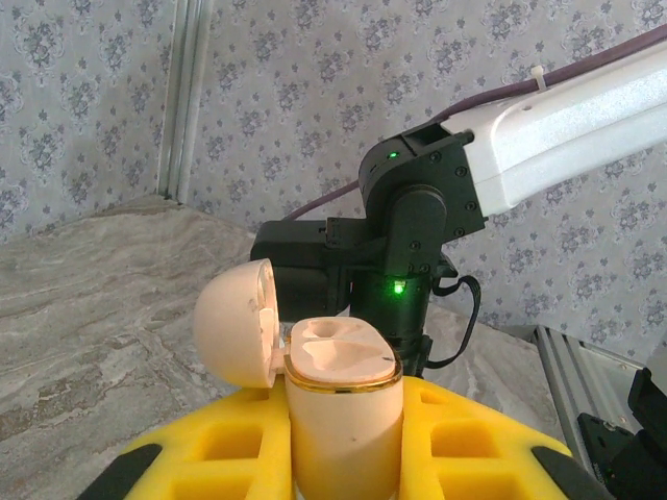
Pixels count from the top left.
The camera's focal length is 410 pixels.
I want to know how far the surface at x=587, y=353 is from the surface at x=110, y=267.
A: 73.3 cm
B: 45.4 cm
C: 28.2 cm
A

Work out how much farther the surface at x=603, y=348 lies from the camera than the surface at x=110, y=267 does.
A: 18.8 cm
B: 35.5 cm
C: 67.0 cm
A

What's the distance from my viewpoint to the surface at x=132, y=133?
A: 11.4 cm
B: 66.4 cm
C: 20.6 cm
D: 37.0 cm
B

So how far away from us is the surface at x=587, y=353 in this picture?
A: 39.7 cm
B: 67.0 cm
B

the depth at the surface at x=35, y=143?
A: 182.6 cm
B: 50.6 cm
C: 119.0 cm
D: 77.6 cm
B

